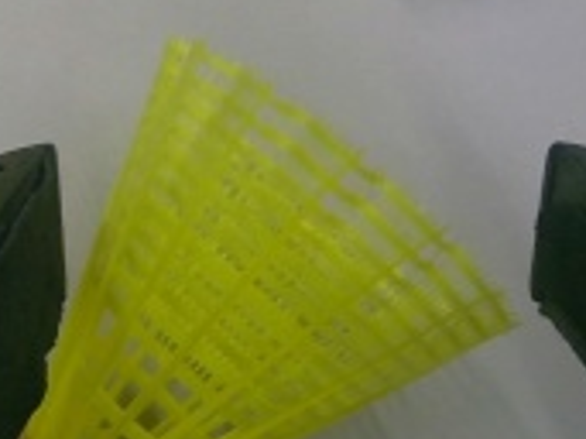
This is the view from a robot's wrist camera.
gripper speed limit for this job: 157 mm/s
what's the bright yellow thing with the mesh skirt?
it's a plastic shuttlecock.
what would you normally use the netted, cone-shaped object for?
it's normally hit back and forth with rackets in badminton.
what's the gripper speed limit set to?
157 mm/s
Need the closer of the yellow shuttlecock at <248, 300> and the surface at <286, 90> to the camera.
The yellow shuttlecock at <248, 300>
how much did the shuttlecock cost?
i can't tell what it cost from the photo.
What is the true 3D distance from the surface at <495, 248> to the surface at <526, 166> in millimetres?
20 mm
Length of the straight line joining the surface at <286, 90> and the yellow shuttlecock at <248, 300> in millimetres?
69 mm
